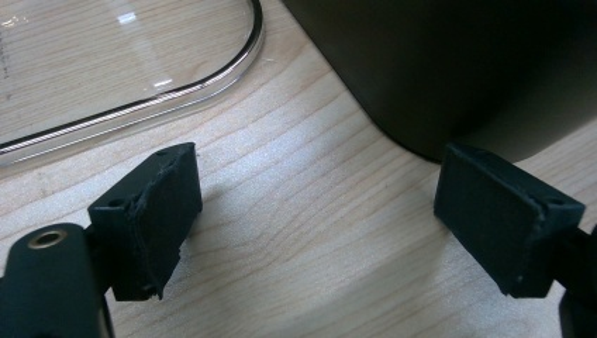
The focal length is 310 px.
pixel (179, 264) depth (from camera): 9.5 centimeters.
direct distance pixel (447, 321)–pixel (468, 107): 6.3 centimeters.
pixel (455, 159) observed depth: 8.3 centimeters.
pixel (447, 321) distance from viewpoint: 9.0 centimeters.
